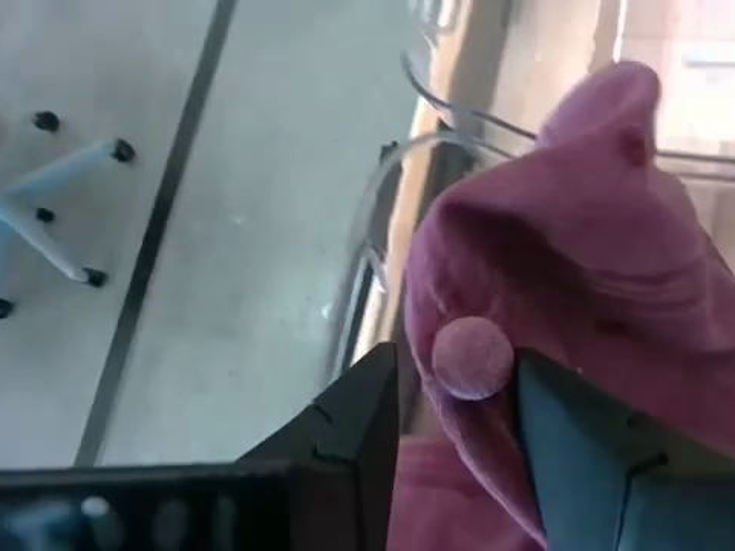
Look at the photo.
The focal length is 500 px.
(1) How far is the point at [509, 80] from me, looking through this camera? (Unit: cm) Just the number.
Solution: 28.5
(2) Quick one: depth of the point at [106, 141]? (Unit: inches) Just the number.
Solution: 62.1
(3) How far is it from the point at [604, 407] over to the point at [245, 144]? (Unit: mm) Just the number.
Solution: 1470
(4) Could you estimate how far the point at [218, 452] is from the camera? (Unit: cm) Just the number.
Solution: 128.0
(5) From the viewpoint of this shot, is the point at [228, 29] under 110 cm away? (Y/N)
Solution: N.
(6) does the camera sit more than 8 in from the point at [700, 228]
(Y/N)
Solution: N.
